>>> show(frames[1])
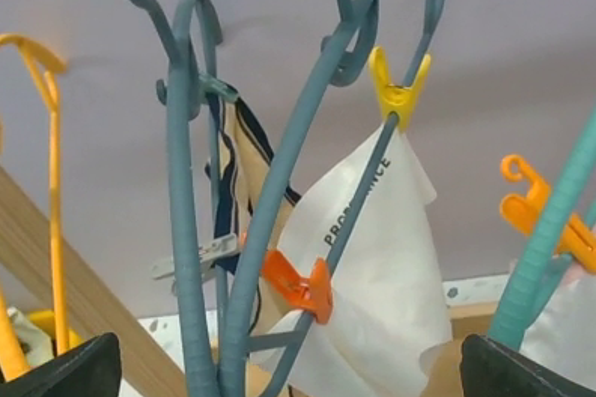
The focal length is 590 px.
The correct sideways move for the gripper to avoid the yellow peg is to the left.
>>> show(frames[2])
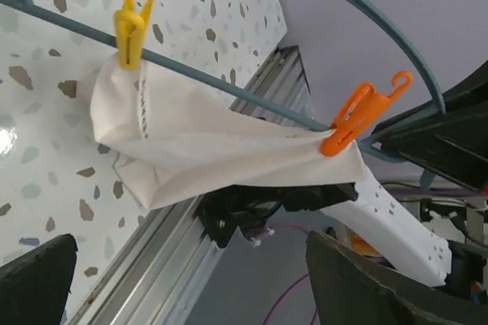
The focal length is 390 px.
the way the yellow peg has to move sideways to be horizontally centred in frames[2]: right.
